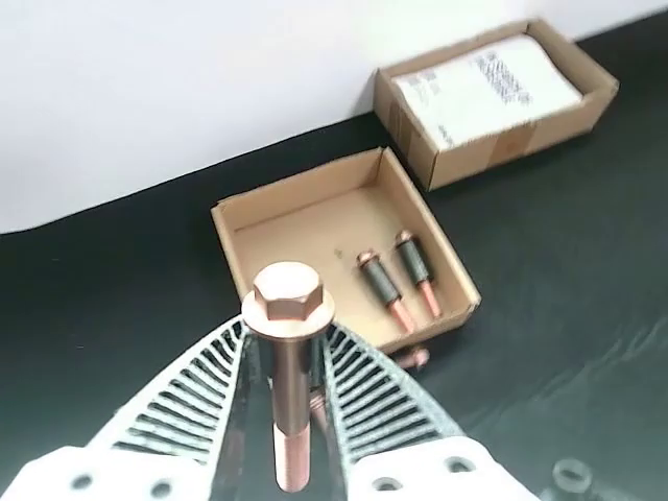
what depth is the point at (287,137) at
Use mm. roughly 428 millimetres
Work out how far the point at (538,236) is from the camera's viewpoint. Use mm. roughly 381 millimetres
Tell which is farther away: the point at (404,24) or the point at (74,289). the point at (404,24)
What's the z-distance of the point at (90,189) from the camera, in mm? roughly 386 millimetres
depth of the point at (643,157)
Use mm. roughly 423 millimetres
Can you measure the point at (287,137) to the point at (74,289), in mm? roughly 213 millimetres
